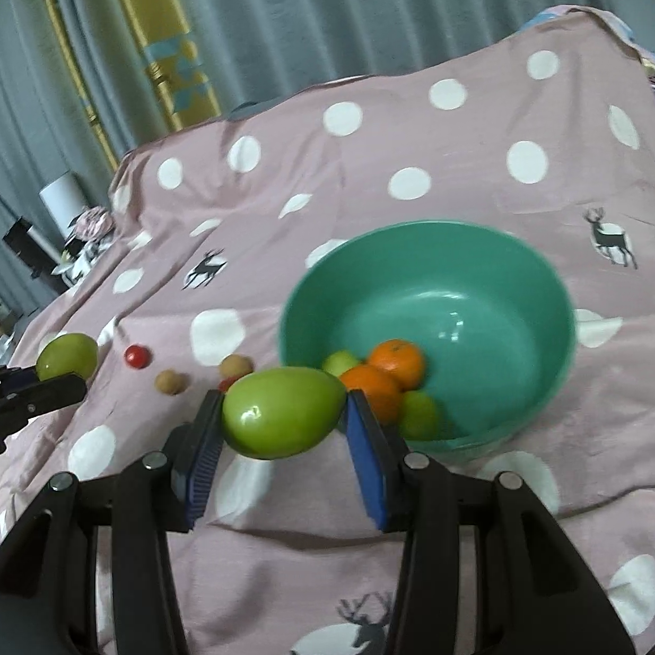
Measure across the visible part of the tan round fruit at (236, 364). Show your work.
True span ≈ 3.3 cm
Opposite edges: (218, 368), (253, 362)
Span in the image = √((253 - 218)² + (368 - 362)²) = 36 px
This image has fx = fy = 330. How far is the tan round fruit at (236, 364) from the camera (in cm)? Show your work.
Distance from the camera = focal length × true span / span in the image = 330 × 3.3 / 36 = 30.2 cm
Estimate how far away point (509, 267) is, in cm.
21.8
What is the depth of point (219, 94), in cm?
87.6
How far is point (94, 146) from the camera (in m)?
1.054
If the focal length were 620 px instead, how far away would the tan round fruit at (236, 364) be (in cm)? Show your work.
Distance from the camera = focal length × true span / span in the image = 620 × 3.3 / 36 = 56.8 cm
